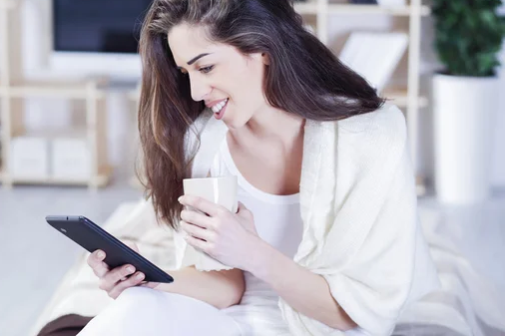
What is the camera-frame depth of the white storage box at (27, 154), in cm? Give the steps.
Edges: (29, 136), (29, 176)
True span parallel to the image plane ~ 20.2 cm
Span in the image = 176 - 136 = 40 px
Focal length ~ 840 px
Distance from the camera = focal length * true span / span in the image = 840 * 20.2 / 40 = 424.2 cm
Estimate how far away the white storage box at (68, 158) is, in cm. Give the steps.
Edges: (71, 137), (71, 178)
True span parallel to the image plane ~ 20.7 cm
Span in the image = 178 - 137 = 41 px
Distance from the camera = focal length * true span / span in the image = 840 * 20.7 / 41 = 424.1 cm
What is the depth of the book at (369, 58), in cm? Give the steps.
Edges: (405, 33), (374, 88)
True span parallel to the image plane ~ 29.6 cm
Span in the image = sqrt((405 - 374)**2 + (88 - 33)**2) = 63 px
Distance from the camera = focal length * true span / span in the image = 840 * 29.6 / 63 = 394.7 cm
